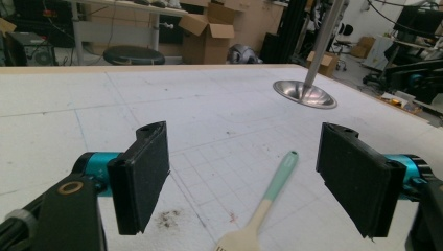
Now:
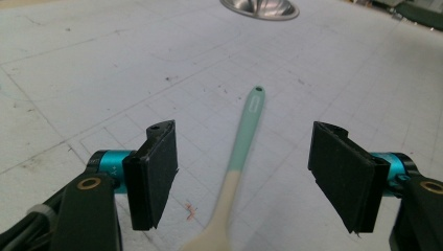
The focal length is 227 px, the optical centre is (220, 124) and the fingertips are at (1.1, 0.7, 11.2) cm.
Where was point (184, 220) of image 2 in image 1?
[228, 221]
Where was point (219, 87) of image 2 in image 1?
[264, 146]
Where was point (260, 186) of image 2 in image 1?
[285, 217]
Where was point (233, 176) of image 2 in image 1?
[266, 203]
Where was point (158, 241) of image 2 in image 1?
[209, 229]
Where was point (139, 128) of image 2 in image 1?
[205, 159]
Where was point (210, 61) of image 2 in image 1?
[260, 127]
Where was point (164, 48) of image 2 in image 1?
[228, 112]
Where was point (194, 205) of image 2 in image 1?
[236, 215]
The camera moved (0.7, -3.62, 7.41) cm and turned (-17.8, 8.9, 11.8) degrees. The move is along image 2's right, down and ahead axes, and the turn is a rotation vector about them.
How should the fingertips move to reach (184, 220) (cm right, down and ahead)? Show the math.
Same point in image 1: (228, 221)
Lens distortion: small
Without the rotation = (228, 221) rotated by (17.8, -8.9, -11.8) degrees = (205, 146)
Parallax in y = 146 - 220 = -74 px
Pixels from centre = 146 - 124 = 22 px
Depth = (focal length * move down - pixels from centre * move ahead) / parallax = (227 * (-3.62) - 22 * 7.41) / (-74) = (-821.74 - 163.02) / (-74) = -984.76 / (-74) = 13.3 cm
Right of the camera = (x - centre x) * depth / focal length = (184 - 220) * 13.3 / 227 = -2.1 cm
Down from the camera = (y - centre y) * depth / focal length = (220 - 124) * 13.3 / 227 = 5.6 cm
From the fingertips = (right, down, depth) - fingertips = (-2.1, 5.6, 13.3) - (1.1, 0.7, 11.2) = (-3.2, 4.9, 2.1) cm
Is that point where the fingertips would close? no
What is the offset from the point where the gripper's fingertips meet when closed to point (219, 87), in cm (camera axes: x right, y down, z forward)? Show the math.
Same point in image 1: (264, 146)
Lens distortion: small
Without the rotation = (264, 146) rotated by (17.8, -8.9, -11.8) degrees = (225, 69)
Parallax in y = 69 - 87 = -18 px
Pixels from centre = 69 - 124 = -55 px
Depth = (focal length * move down - pixels from centre * move ahead) / parallax = (227 * (-3.62) - (-55) * 7.41) / (-18) = (-821.74 - (-407.55)) / (-18) = -414.19 / (-18) = 23.0 cm
Right of the camera = (x - centre x) * depth / focal length = (219 - 220) * 23.0 / 227 = -0.1 cm
Down from the camera = (y - centre y) * depth / focal length = (87 - 124) * 23.0 / 227 = -3.7 cm
From the fingertips = (right, down, depth) - fingertips = (-0.1, -3.7, 23.0) - (1.1, 0.7, 11.2) = (-1.2, -4.4, 11.8) cm
Is that point where the fingertips would close? no
